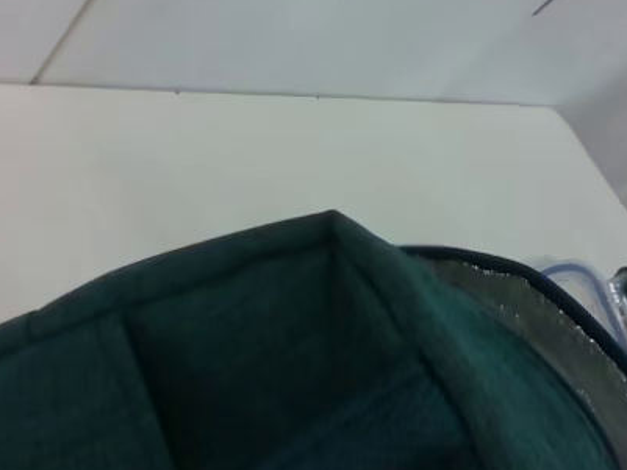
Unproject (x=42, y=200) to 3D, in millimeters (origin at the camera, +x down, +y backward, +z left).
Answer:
(-16, -457, 129)

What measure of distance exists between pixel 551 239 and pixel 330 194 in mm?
253

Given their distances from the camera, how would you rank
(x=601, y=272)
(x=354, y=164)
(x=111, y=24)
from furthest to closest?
(x=601, y=272)
(x=354, y=164)
(x=111, y=24)

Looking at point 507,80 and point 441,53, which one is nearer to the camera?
point 441,53

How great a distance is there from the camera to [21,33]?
450 millimetres

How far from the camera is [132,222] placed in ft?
1.601

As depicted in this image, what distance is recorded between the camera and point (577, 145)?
36.79 inches

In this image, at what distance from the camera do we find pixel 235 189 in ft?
1.829

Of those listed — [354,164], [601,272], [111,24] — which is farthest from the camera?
[601,272]

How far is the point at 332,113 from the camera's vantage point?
2.220 ft

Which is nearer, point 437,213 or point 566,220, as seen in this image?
point 437,213

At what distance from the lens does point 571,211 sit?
845 mm

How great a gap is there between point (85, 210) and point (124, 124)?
0.074 meters

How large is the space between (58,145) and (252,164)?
0.134 metres

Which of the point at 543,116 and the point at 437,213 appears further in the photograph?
the point at 543,116

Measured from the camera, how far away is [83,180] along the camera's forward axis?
1.580 feet

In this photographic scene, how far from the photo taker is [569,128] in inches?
37.35

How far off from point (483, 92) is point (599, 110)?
26.3 cm

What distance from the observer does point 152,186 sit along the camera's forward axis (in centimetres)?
51.3

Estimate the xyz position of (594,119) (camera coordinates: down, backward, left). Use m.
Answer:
(-0.127, -1.055, -0.309)

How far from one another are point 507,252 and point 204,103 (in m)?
0.276

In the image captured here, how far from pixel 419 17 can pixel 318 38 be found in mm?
82

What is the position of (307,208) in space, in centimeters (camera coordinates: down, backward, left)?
(-1.7, -59.4, 0.4)
